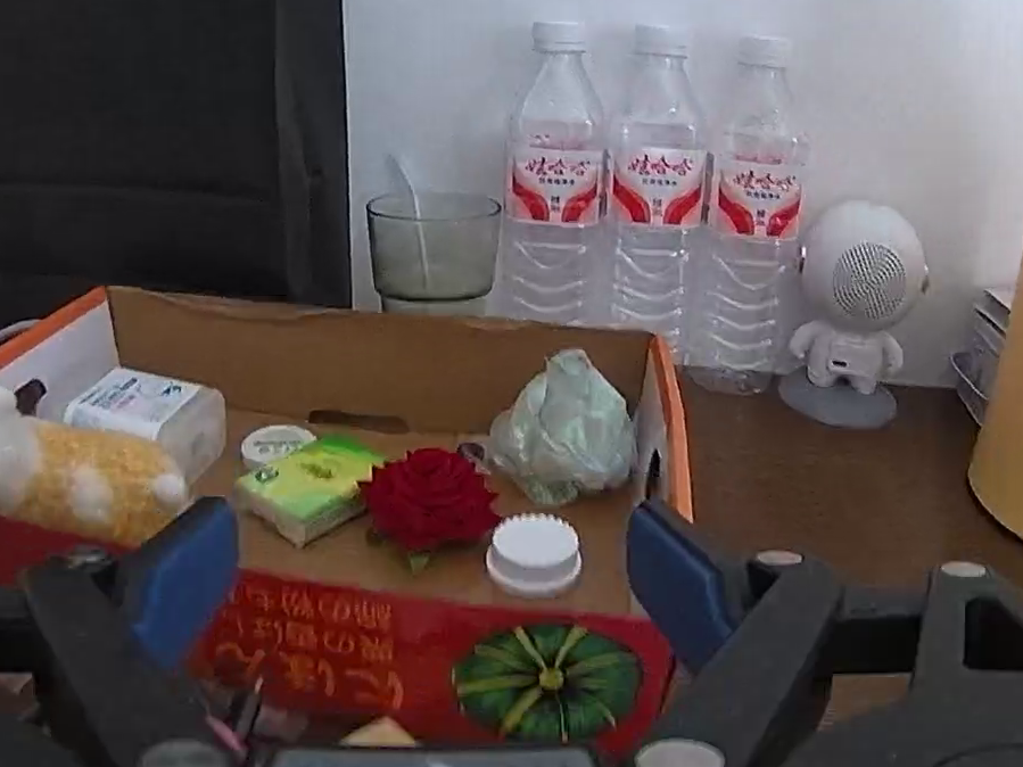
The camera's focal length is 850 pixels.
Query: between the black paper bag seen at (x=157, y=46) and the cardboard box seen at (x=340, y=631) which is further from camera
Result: the black paper bag
